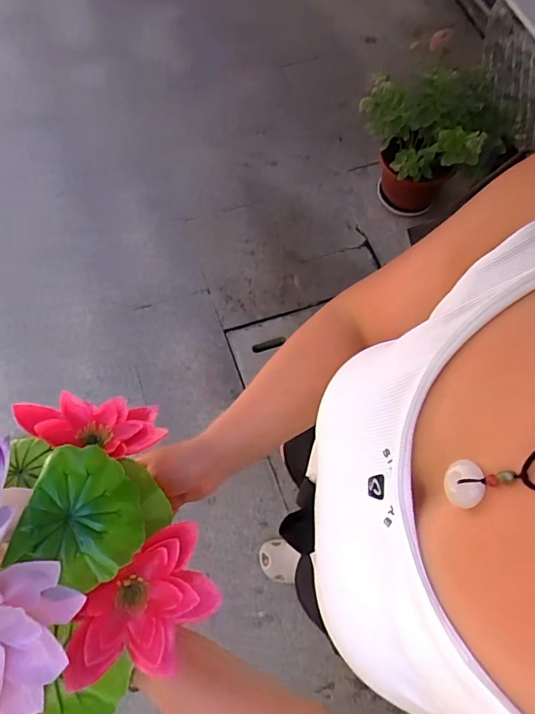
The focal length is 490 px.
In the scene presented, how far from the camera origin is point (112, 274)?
1671 mm

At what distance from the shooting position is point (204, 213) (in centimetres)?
176.4

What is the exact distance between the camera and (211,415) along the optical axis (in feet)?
4.97

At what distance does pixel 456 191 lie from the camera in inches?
64.58

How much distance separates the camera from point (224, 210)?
182.9 cm

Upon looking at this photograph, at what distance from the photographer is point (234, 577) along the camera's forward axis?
1312 mm

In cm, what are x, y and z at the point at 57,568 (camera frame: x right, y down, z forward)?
(-13.6, 13.7, 31.5)

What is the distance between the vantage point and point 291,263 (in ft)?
5.99

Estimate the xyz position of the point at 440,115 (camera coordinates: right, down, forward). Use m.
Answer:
(0.542, -0.757, 1.525)

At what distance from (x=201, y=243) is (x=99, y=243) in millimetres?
354

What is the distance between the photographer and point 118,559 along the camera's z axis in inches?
13.39

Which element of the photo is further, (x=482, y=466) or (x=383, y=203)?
(x=383, y=203)

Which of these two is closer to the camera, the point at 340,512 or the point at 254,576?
the point at 340,512

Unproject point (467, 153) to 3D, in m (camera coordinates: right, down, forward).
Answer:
(0.567, -0.578, 1.381)

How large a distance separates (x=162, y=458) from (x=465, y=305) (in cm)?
32.3

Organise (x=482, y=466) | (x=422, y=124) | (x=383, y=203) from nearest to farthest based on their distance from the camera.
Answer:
(x=482, y=466), (x=422, y=124), (x=383, y=203)

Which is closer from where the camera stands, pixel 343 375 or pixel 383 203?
pixel 343 375

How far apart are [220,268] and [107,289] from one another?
392mm

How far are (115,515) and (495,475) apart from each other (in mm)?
256

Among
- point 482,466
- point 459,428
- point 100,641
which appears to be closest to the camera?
point 482,466

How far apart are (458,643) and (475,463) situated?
0.09 metres

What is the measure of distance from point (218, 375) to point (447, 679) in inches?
52.49

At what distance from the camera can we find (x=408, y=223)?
179.7 centimetres
